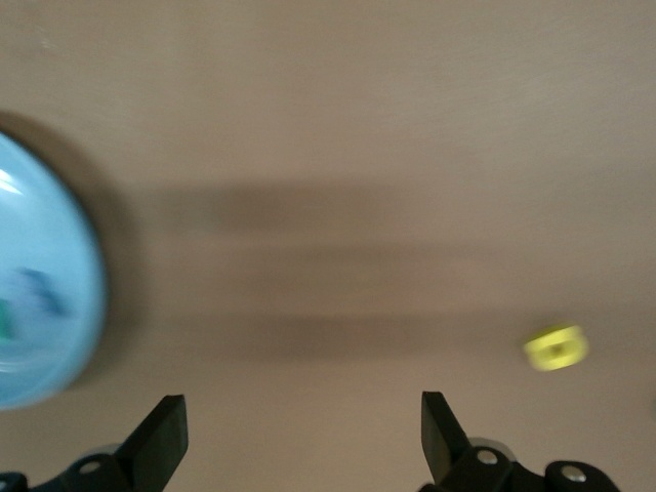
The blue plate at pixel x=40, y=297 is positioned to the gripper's left.
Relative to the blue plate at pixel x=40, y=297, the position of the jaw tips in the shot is lower.
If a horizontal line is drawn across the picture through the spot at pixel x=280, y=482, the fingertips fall above it.
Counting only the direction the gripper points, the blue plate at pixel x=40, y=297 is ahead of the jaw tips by 10.2 cm.
